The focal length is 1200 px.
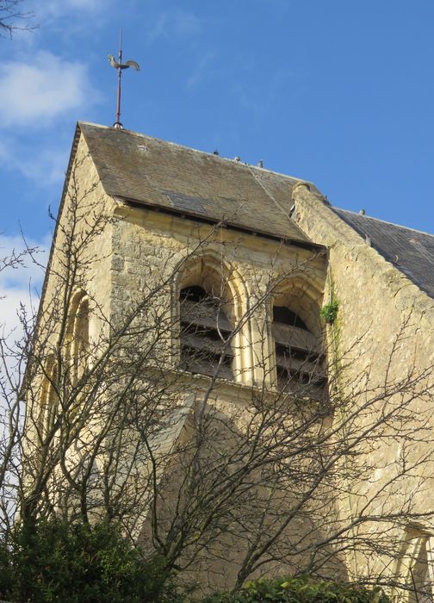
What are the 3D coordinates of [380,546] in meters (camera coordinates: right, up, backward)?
(1.10, -1.65, -8.07)

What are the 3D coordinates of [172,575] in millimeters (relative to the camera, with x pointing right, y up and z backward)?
(-259, -1597, -6996)

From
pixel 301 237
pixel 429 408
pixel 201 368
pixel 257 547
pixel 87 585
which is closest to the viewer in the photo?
pixel 87 585

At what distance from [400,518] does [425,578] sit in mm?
2052

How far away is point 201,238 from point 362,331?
2364mm

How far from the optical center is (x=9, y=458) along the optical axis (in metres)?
7.15

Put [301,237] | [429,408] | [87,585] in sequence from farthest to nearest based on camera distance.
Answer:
[301,237], [429,408], [87,585]

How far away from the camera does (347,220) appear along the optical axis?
53.9ft

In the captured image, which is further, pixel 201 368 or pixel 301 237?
pixel 301 237

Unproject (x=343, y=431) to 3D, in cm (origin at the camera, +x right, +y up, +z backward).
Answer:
(120, -124, -1144)

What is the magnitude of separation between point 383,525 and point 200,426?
12.7ft

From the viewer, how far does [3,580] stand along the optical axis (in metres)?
6.27

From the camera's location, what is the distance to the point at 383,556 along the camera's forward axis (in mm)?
10938

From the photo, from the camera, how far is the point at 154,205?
13.8 meters

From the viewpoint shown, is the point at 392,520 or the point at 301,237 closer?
the point at 392,520

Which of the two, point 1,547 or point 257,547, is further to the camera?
point 257,547

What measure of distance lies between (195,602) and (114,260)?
6.59 m

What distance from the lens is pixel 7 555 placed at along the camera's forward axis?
20.9 feet

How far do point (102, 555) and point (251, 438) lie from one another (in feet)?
6.55

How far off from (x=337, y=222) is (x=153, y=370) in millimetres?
4723

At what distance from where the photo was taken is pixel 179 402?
11922 millimetres

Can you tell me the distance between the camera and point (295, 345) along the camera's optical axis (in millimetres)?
14000

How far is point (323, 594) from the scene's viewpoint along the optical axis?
8.02 meters
